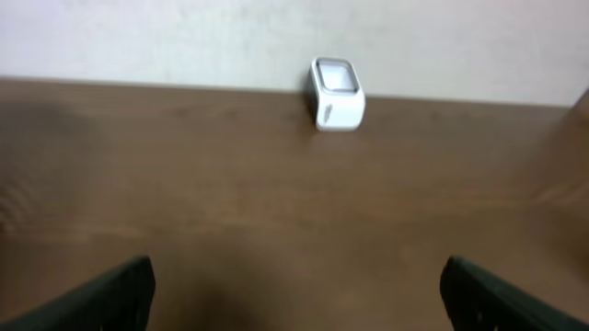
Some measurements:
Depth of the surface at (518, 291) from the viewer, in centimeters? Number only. 6.9
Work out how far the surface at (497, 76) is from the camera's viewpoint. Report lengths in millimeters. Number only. 717
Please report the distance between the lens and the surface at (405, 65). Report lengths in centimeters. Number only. 63.8
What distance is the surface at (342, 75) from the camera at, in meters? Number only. 0.533
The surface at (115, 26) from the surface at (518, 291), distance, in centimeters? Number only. 60.3
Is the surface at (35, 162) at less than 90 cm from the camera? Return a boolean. True
